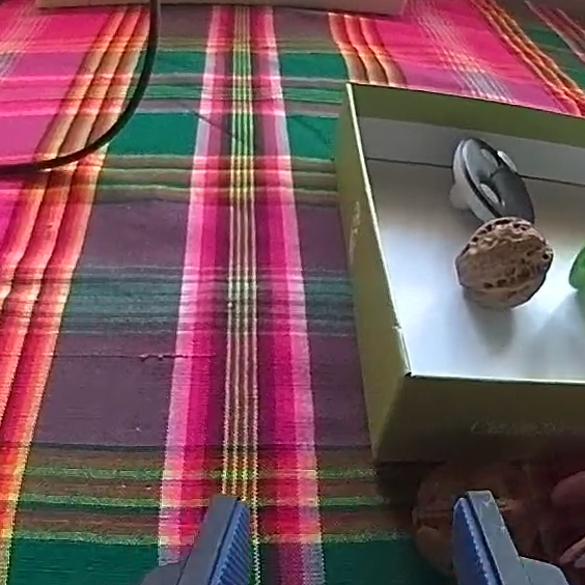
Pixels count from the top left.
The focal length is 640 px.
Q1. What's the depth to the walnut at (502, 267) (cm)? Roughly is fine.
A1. The depth is 19 centimeters.

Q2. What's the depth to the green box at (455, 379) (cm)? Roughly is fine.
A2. The depth is 14 centimeters.

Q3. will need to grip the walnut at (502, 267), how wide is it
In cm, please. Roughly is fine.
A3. 3 centimeters, roughly.

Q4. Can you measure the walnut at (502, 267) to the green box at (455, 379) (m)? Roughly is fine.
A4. About 0.07 meters.

